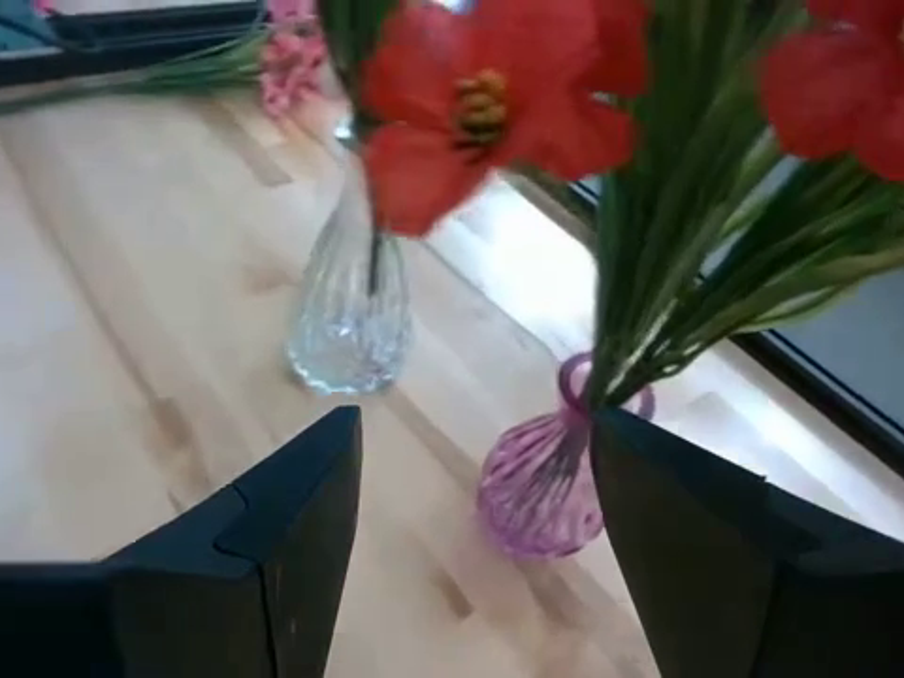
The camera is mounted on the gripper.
**Question:** Scrolling through this picture from its upper end, which of the red flower at 903,85 or the purple vase at 539,505 do you come across first?
**Answer:** The red flower.

**Question:** If the robot turns its camera a little to the left, does the red flower at 903,85 move toward the middle of the view?
**Answer:** No.

**Question:** If the arms must not cross, with one working from the image's left and the other from its right, which object goes to the left arm, the red flower at 903,85 or the purple vase at 539,505?
**Answer:** The purple vase.

